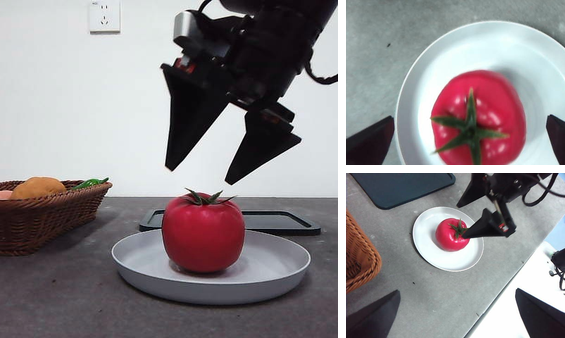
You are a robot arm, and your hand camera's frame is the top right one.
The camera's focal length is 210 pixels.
Between the point at [474, 71] and the point at [510, 2], the one that lies farther from the camera is the point at [510, 2].
The picture puts the tomato at [479, 123] at a depth of 6 inches.
In camera coordinates, the point at [541, 162] has a depth of 8 inches.
The range from the camera to the point at [358, 130] is 10 inches.
Seen from the camera, the point at [465, 87] lies at a depth of 6 inches.
